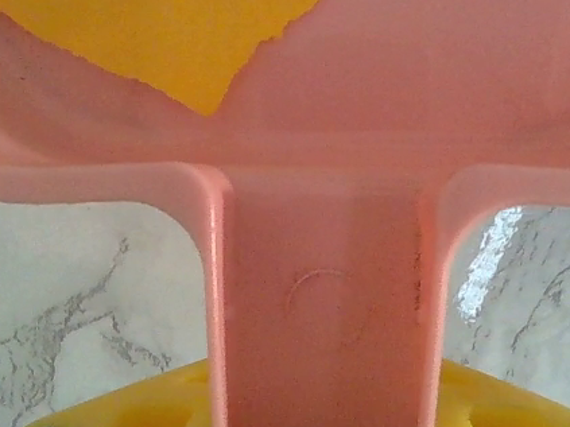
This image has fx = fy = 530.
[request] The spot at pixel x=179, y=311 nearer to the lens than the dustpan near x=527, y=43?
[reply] No
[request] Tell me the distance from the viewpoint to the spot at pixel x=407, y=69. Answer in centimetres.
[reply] 9.2 centimetres
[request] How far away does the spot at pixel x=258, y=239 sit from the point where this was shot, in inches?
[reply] 2.3 inches
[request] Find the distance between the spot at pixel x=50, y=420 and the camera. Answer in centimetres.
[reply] 6.5 centimetres
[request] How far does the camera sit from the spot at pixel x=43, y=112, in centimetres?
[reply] 9.4 centimetres
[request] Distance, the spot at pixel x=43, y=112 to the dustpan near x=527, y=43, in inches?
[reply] 3.3 inches
